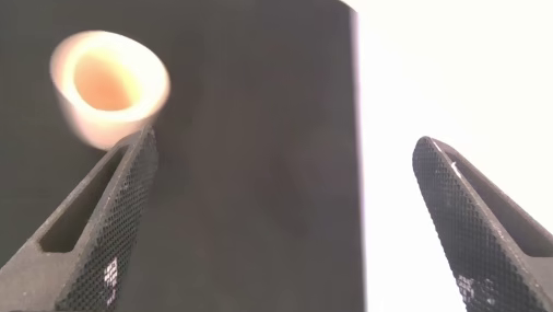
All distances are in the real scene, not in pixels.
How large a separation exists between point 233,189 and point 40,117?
0.683ft

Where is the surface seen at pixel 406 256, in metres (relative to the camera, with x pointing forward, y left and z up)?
(0.487, -0.175, -0.137)

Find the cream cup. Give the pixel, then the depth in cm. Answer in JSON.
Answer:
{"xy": [109, 85], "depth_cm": 33.5}

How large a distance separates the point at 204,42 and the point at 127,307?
0.322 metres

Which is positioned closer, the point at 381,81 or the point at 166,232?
the point at 166,232

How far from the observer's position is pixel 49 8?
0.377 meters

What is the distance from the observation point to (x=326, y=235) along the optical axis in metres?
0.440

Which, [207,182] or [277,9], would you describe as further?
[277,9]

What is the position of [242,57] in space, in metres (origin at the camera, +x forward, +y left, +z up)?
(0.479, 0.047, 0.133)

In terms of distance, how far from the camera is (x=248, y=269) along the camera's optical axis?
38.0 centimetres

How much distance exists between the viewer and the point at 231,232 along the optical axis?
1.264 feet

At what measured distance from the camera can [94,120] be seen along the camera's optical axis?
280mm

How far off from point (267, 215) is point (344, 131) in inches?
7.14

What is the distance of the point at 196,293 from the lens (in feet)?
1.136

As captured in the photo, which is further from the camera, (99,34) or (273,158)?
(273,158)

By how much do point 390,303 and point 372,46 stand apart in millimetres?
402

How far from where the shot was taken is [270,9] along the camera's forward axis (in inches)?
21.10

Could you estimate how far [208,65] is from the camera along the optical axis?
1.472ft
